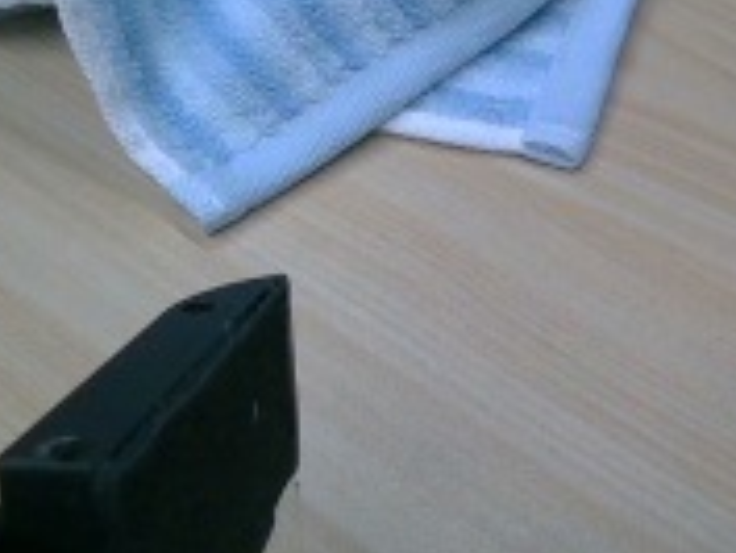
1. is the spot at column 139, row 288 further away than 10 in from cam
No
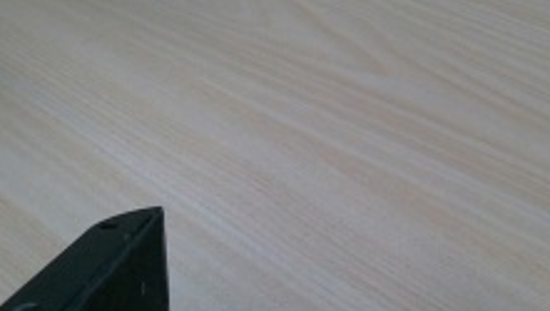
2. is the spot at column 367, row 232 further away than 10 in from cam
No
